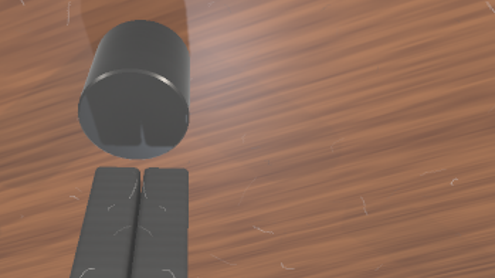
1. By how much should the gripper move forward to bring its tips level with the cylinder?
0.6 inches.
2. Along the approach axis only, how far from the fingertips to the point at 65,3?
1.7 inches.
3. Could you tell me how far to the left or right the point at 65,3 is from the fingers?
Left 0.9 inches.
